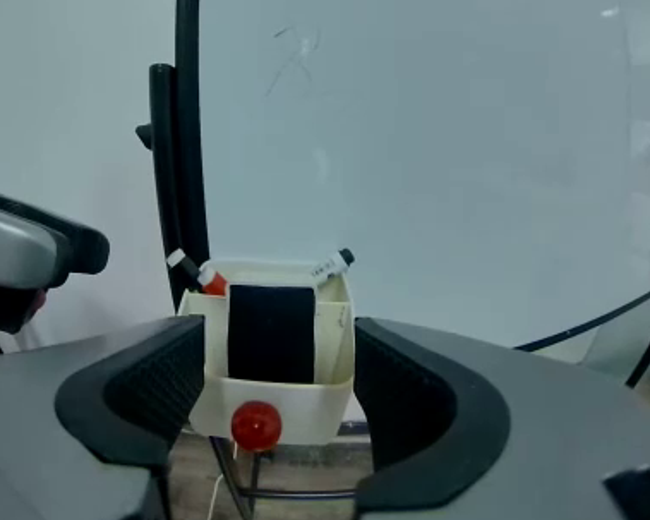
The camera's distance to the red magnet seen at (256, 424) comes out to 147 mm.
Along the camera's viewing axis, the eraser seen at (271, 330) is 155 mm out.
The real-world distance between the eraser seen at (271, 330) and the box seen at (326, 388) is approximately 46 mm.
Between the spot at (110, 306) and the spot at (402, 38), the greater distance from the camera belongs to the spot at (110, 306).
